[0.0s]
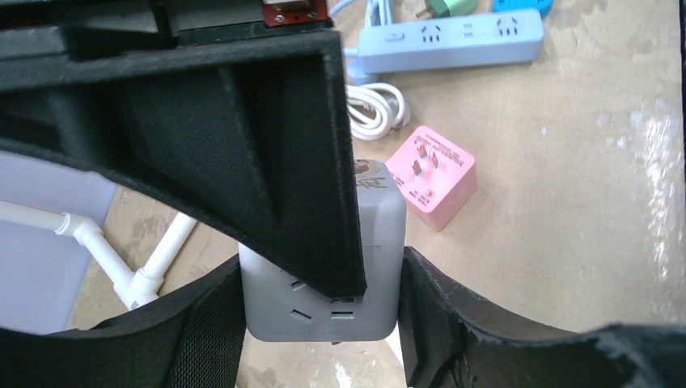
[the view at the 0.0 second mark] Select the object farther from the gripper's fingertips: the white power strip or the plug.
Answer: the white power strip
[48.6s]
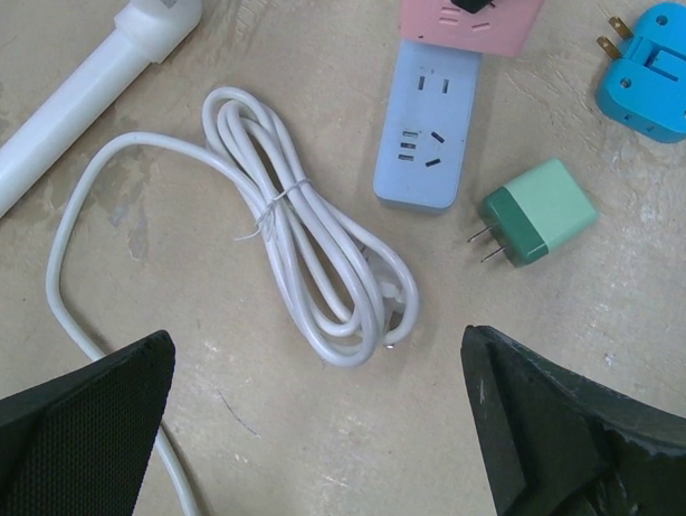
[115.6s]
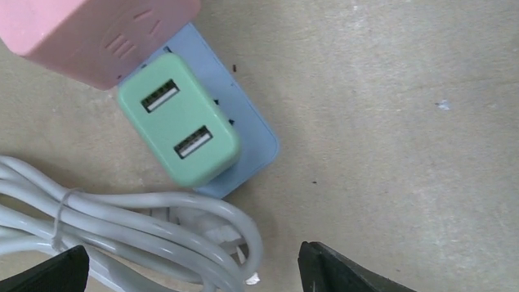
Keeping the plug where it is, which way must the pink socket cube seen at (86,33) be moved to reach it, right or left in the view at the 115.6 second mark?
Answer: right
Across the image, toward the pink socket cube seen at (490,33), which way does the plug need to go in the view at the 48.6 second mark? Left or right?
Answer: left
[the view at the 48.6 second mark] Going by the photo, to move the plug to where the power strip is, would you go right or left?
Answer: left
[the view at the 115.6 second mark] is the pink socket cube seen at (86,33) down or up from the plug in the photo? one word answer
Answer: up
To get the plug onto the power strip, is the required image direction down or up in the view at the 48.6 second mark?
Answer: down
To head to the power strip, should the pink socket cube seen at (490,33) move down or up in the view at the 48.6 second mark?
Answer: down
